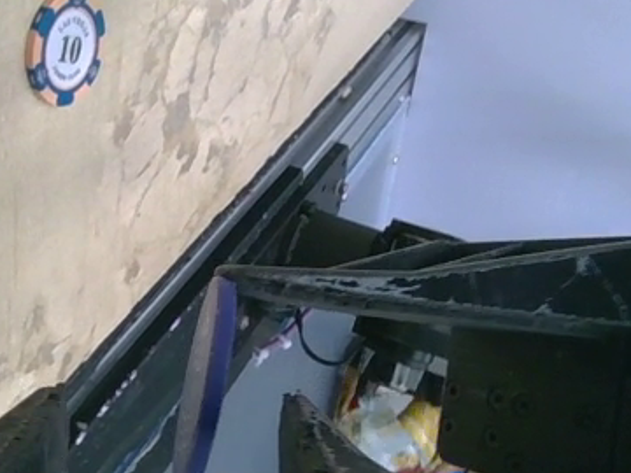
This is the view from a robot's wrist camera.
distance from the spot at pixel column 293, row 360 to the button seen at column 205, row 381: 524 mm.
spatial distance the spot at pixel column 319, row 60 to the spot at pixel column 395, row 333: 189 mm.
measured distance the spot at pixel column 477, row 430 to the spot at pixel column 447, row 70: 595 mm.
which farther the spot at pixel column 319, row 60 vs the spot at pixel column 430, row 293: The spot at pixel column 319, row 60.
